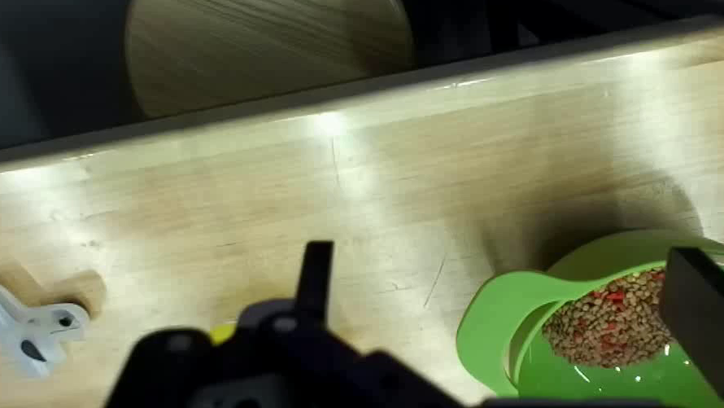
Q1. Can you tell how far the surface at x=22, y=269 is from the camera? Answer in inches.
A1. 17.6

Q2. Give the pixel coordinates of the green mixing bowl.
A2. x=485, y=329

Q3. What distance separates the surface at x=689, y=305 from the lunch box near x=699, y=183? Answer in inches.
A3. Lunch box not visible.

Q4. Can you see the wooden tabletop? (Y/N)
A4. Y.

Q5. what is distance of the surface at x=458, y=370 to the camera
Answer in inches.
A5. 18.9

